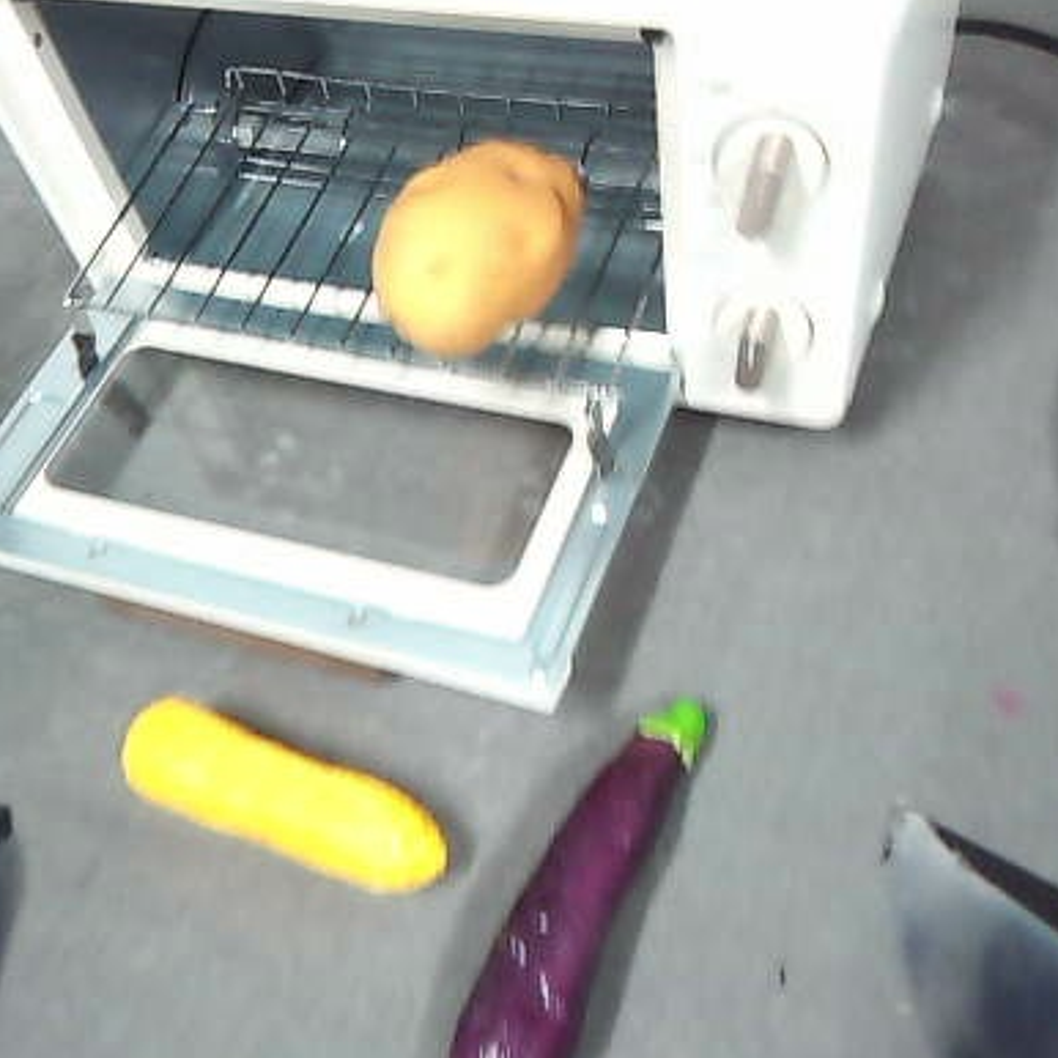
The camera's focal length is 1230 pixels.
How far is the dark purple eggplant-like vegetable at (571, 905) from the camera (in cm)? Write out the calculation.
True size ≈ 3.0 cm
Endpoints: (523, 885), (609, 921)
Size in pixels = √((609 - 523)² + (921 - 885)²) = 93 px
Distance from the camera = focal length · true size / size in pixels = 1230 · 3.0 / 93 = 39.7 cm
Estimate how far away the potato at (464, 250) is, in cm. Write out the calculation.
True size ≈ 8.9 cm
Endpoints: (382, 304), (580, 176)
Size in pixels = √((580 - 382)² + (304 - 176)²) = 236 px
Distance from the camera = focal length · true size / size in pixels = 1230 · 8.9 / 236 = 46.4 cm
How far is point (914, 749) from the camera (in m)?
0.445
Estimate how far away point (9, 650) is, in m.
0.537
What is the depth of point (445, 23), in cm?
39.9
